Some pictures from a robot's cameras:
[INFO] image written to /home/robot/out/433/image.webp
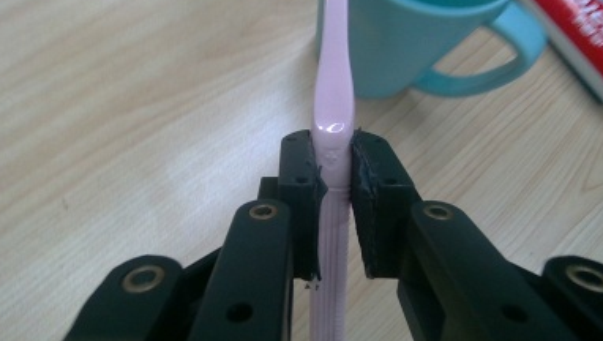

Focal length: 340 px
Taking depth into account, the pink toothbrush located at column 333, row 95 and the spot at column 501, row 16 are four inches apart.
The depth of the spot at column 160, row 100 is nine inches.
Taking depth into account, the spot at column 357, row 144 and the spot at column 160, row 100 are six inches apart.
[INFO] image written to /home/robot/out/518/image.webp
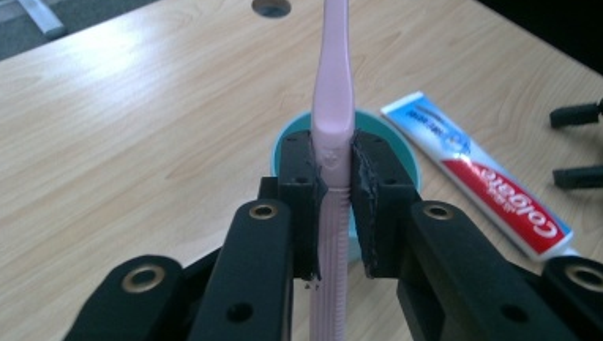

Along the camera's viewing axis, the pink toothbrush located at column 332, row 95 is four inches out.
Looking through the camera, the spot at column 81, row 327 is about two inches away.
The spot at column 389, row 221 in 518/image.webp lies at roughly three inches from the camera.
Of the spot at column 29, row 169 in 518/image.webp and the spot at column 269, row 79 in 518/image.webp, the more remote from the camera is the spot at column 269, row 79 in 518/image.webp.
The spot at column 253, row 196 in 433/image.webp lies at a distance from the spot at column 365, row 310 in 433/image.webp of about four inches.
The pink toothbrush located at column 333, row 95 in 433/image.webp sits four inches from the camera.
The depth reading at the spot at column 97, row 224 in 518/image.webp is ten inches.
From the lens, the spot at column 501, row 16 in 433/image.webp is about six inches away.
